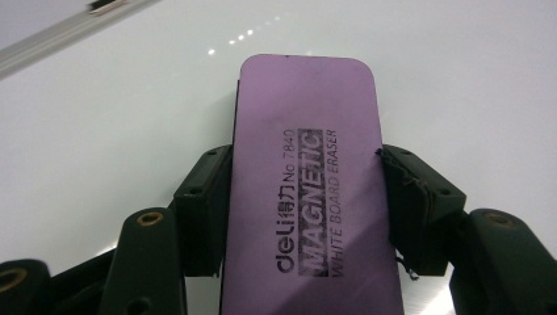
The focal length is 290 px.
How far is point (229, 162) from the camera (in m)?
0.085
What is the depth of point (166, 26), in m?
0.156
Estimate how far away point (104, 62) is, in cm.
14.8
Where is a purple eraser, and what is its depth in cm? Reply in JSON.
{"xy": [310, 264], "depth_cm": 7.5}
